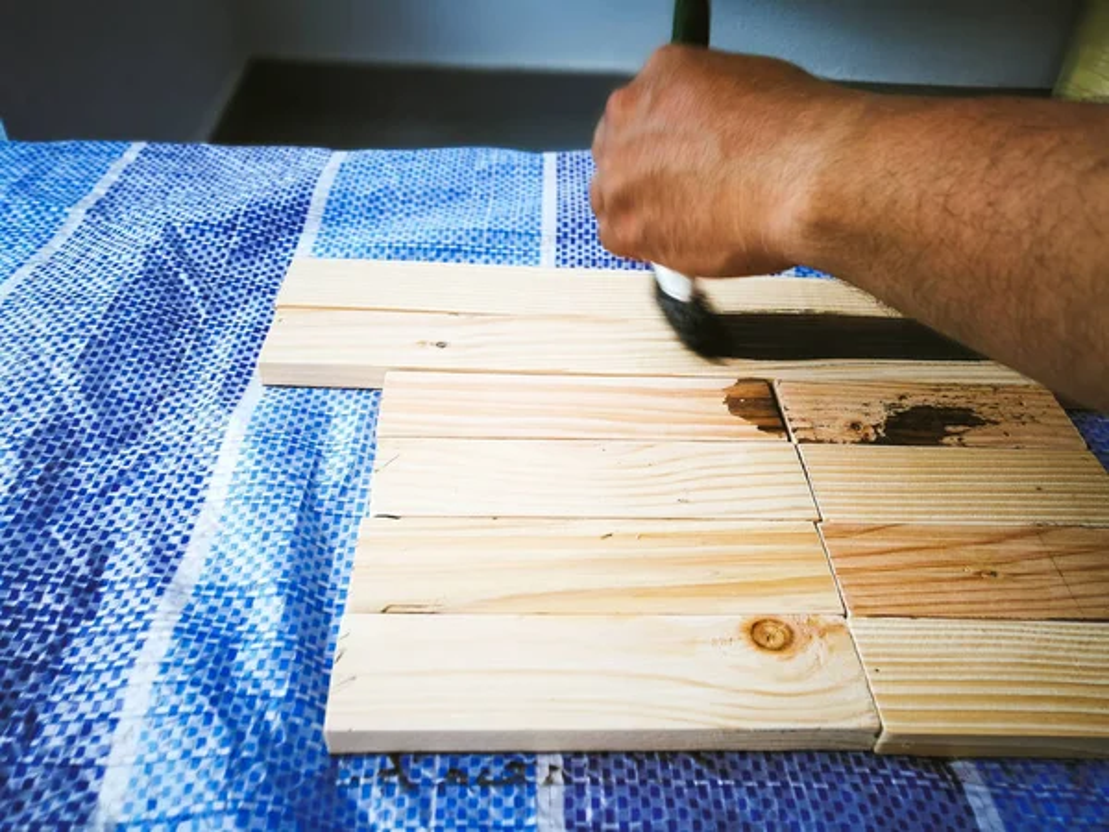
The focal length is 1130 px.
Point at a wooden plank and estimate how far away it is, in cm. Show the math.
Position in the image: (548, 354)
Endpoints: (270, 342), (1024, 381)
Apparent size = √((1024 - 270)² + (381 - 342)²) = 755 px
Real size ≈ 43.0 cm
Distance = focal length × real size / apparent size = 1130 × 43.0 / 755 = 64.4 cm
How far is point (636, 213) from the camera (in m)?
0.57
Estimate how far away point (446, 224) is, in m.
0.79
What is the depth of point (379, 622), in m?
0.50
